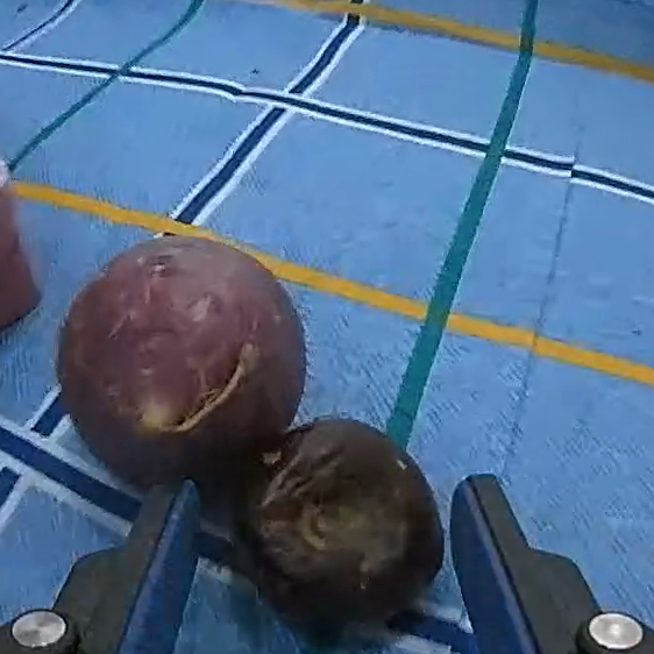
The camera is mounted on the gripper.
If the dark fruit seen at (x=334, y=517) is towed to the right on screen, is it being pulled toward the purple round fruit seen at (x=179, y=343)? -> no
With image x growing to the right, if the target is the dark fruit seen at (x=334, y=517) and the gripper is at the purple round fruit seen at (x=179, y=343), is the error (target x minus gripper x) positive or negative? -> positive
